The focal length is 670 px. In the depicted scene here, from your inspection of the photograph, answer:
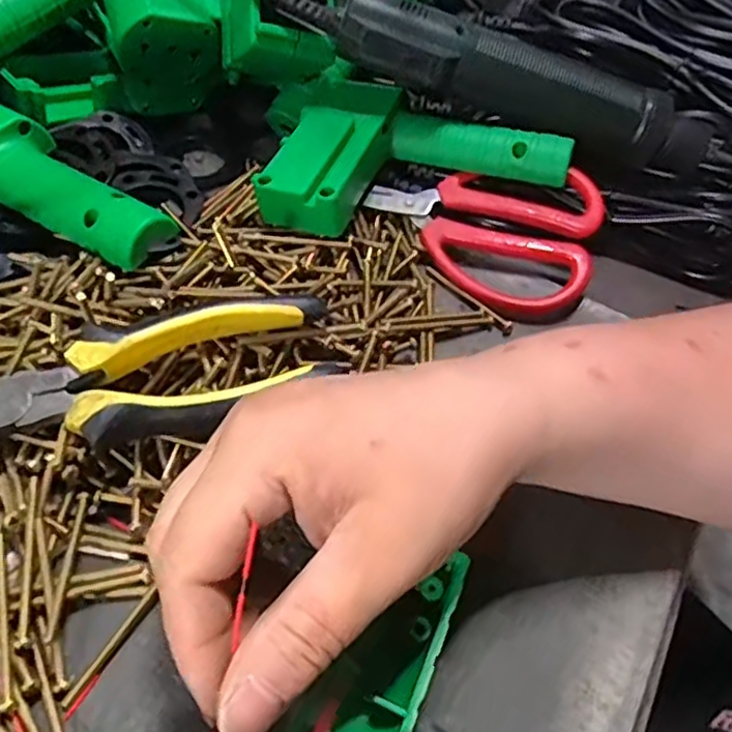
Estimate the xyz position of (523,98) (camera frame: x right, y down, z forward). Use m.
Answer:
(0.086, -0.146, 0.356)

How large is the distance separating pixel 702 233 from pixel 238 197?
25.3 cm

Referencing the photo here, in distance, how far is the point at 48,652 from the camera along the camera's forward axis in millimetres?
236

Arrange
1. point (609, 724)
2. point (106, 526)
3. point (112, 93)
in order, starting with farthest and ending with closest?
point (112, 93)
point (106, 526)
point (609, 724)

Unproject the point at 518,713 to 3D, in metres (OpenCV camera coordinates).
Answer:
(0.052, 0.117, 0.236)

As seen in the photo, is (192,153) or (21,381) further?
(192,153)

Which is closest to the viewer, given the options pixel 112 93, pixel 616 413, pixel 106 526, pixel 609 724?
pixel 616 413

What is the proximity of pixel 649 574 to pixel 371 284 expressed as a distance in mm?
175

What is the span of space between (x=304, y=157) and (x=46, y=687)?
0.25m

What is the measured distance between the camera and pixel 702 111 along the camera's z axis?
0.37 m

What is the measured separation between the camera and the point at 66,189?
0.31 meters

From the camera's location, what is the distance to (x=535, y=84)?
1.137 feet

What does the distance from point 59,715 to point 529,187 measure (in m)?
0.31

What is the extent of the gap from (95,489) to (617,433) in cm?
19.5

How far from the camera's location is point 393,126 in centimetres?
36.5

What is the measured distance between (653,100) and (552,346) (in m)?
0.22

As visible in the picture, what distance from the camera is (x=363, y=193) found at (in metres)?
0.37

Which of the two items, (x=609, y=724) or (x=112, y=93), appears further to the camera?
(x=112, y=93)

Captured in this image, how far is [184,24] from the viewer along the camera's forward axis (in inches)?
14.35

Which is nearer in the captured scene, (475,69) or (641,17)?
(475,69)

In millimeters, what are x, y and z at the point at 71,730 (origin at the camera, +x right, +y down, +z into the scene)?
(-95, 117, 230)

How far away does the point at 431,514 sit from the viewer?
7.11 inches

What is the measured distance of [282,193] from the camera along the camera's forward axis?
0.33 meters
